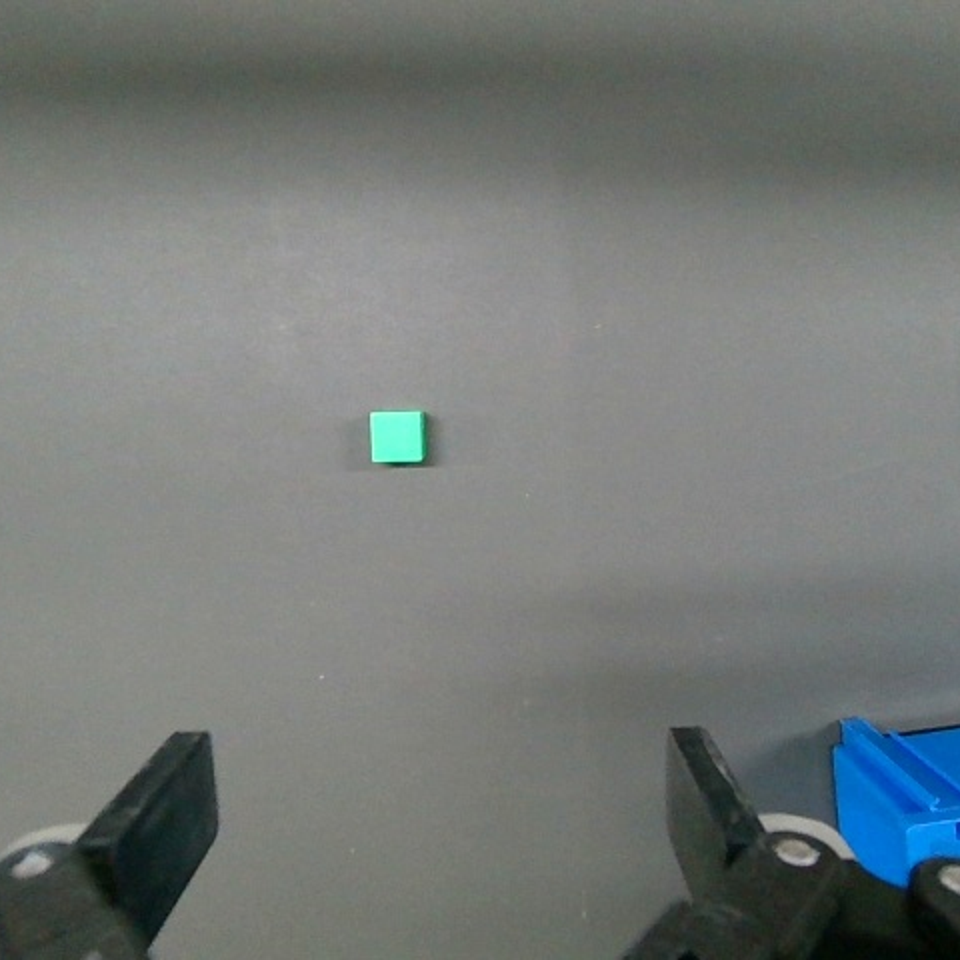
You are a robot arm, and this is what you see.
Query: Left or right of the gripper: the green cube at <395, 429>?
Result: Left, no doubt.
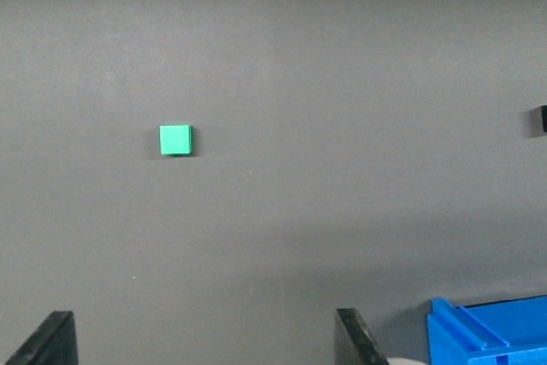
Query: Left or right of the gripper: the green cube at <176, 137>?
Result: Left, no doubt.
